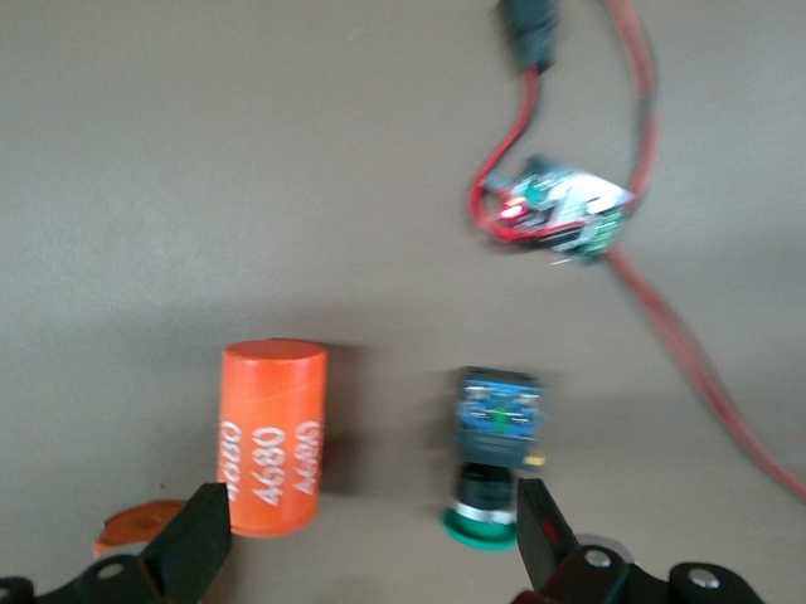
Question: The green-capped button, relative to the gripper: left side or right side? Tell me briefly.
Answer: right

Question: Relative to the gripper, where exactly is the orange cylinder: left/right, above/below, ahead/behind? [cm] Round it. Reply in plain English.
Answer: 5 cm to the left, 1 cm up and 4 cm forward to reach the orange cylinder.

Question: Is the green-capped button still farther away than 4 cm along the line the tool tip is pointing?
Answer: Yes

